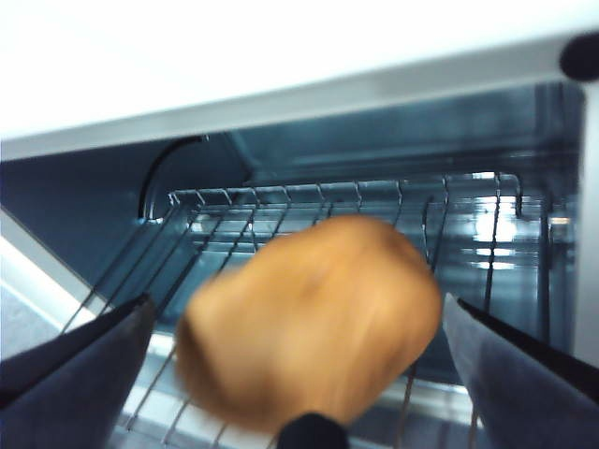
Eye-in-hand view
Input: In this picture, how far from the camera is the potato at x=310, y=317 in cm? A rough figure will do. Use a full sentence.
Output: The camera's distance to the potato at x=310, y=317 comes out to 11 cm.
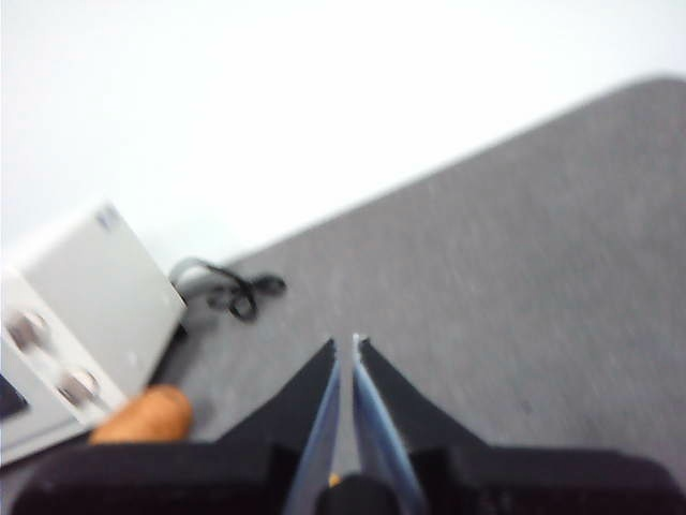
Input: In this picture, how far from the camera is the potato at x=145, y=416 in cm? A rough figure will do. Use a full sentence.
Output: The camera's distance to the potato at x=145, y=416 comes out to 44 cm.
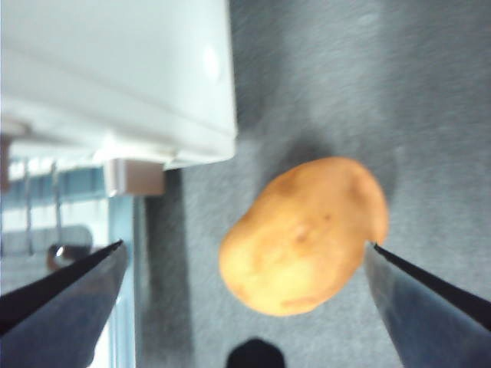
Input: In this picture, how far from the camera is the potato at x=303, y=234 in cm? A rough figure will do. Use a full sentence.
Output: The camera's distance to the potato at x=303, y=234 comes out to 16 cm.
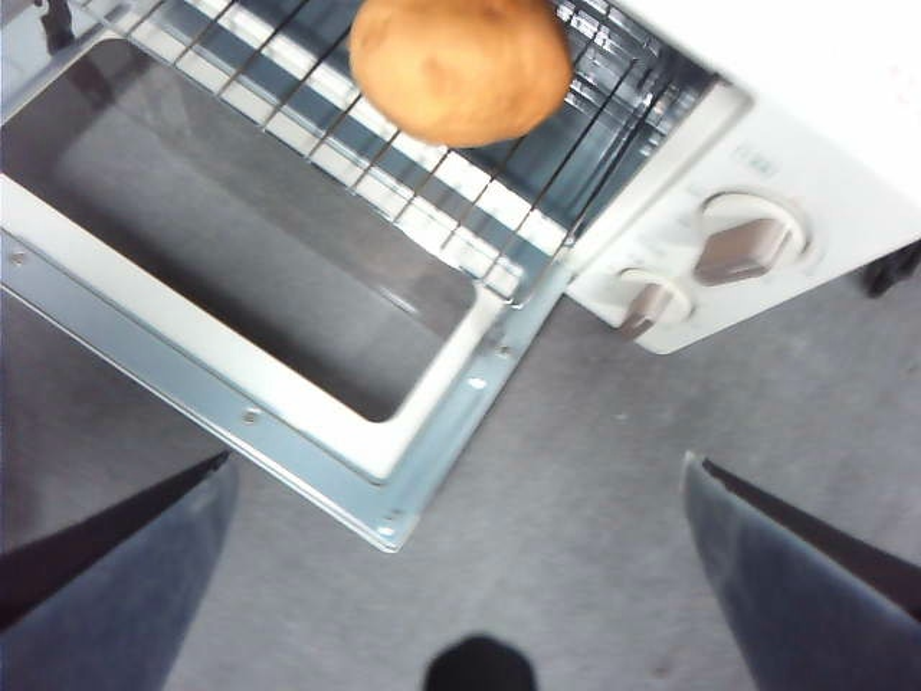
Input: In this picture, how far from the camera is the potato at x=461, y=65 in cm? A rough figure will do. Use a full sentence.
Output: The camera's distance to the potato at x=461, y=65 comes out to 23 cm.
